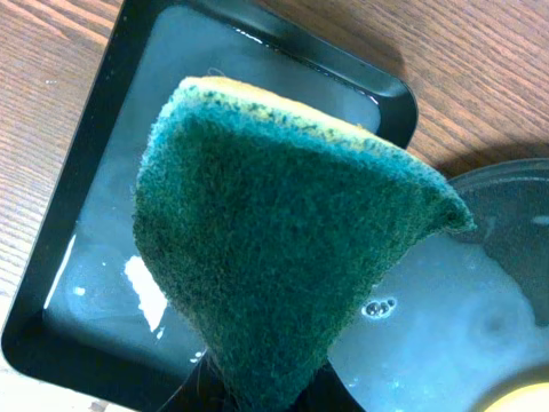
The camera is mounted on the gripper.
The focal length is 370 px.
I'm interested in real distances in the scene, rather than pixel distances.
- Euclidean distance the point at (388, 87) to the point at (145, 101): 16.0 centimetres
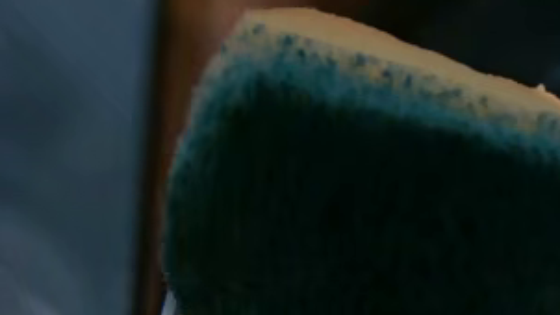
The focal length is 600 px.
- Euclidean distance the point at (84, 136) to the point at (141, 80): 2.6 centimetres
